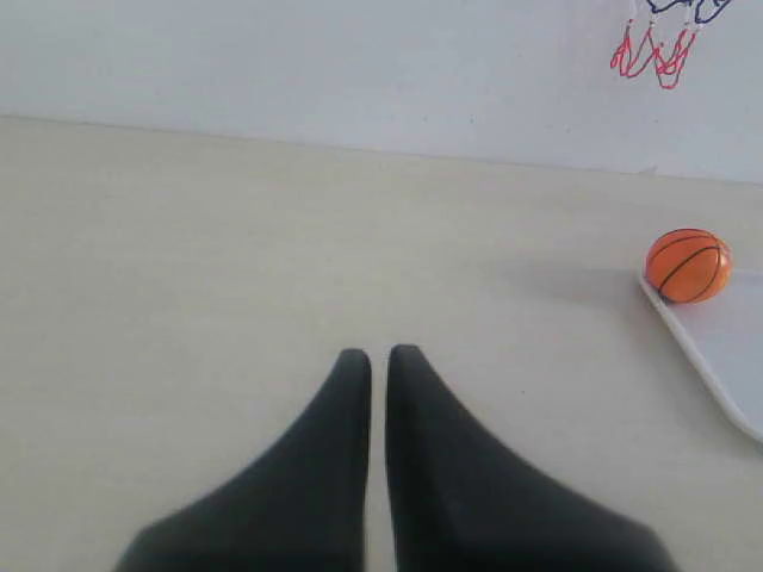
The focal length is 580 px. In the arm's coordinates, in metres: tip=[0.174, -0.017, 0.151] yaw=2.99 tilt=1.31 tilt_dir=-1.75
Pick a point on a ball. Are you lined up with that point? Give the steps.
Ball: pixel (688, 266)
Going straight down, the gripper lands: below the picture
Error right in the picture ≈ 0.251 m
Error up in the picture ≈ 0.283 m
Picture right, in the arm's axes = (cos(yaw), sin(yaw)) = (cos(2.99), sin(2.99)) = (-0.989, 0.151)
Picture up, in the arm's axes = (-sin(yaw), cos(yaw)) = (-0.151, -0.989)
Move = error right × picture right + error up × picture up = 0.251 × (-0.989, 0.151) + 0.283 × (-0.151, -0.989) = (-0.291, -0.242) m
Goal = tip + move = (0.174, -0.017) + (-0.291, -0.242) = (-0.117, -0.259) m
Length of the move = √((-0.291)² + (-0.242)²) = 0.378 m
Lined up (within 0.02 m)? 0.378 ≥ 0.02, so no
